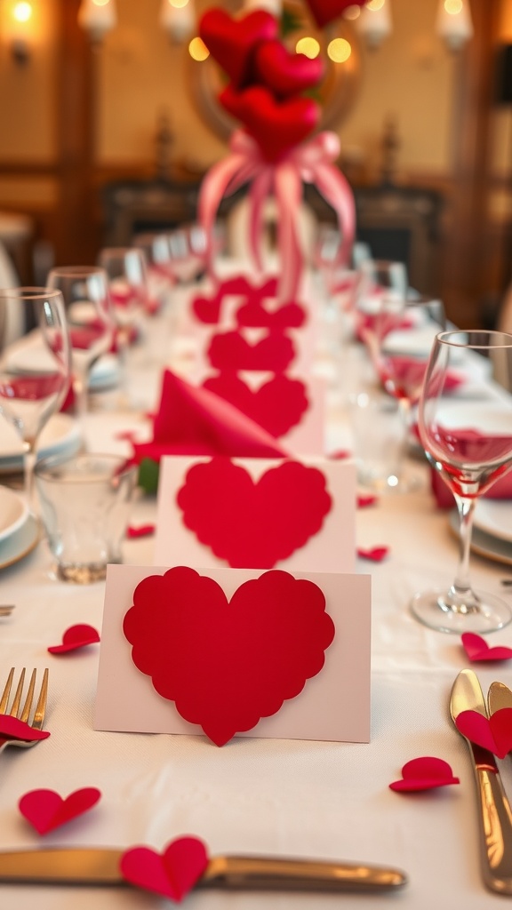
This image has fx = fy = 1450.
Figure out whether the wine glass near (84,320) or pixel (65,682) is nearer the camera. -> pixel (65,682)
Figure out whether pixel (393,746) or the red napkin on plate near (204,426) is nearer the camera. -> pixel (393,746)
What's the camera depth reading for pixel (110,676)? -> 113cm
